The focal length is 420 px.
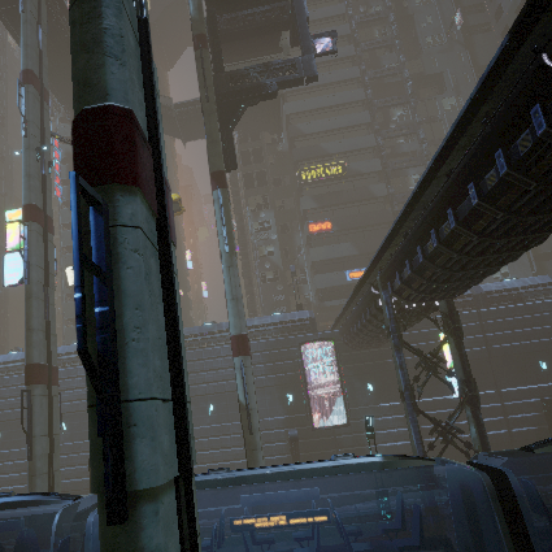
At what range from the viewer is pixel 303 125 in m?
50.1

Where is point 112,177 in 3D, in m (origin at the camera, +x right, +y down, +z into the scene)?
(-1.95, -1.15, 4.87)

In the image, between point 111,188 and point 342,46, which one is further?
point 342,46

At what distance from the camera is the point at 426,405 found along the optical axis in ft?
102

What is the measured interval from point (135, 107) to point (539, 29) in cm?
708

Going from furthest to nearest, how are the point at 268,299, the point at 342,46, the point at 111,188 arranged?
the point at 342,46 → the point at 268,299 → the point at 111,188

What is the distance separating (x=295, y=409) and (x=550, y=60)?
88.3ft

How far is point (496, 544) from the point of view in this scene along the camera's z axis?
769cm

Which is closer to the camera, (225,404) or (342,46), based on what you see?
(225,404)

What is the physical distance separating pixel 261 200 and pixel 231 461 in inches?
1164

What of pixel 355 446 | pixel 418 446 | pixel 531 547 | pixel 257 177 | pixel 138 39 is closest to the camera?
pixel 138 39

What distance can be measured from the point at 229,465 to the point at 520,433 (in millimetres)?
20772

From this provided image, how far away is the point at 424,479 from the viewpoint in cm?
1730

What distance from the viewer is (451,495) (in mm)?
9542

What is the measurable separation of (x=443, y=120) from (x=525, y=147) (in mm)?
48614

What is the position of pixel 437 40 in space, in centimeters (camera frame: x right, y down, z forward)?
(1900, -2804, 5710)

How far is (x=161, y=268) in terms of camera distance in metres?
5.57

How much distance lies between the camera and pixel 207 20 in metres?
27.7

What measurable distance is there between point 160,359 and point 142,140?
115 inches

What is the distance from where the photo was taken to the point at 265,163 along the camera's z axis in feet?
165

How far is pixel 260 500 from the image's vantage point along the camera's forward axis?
9551 mm

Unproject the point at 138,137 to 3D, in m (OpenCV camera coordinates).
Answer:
(-1.79, -1.77, 5.41)

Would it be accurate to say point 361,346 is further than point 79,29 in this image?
Yes
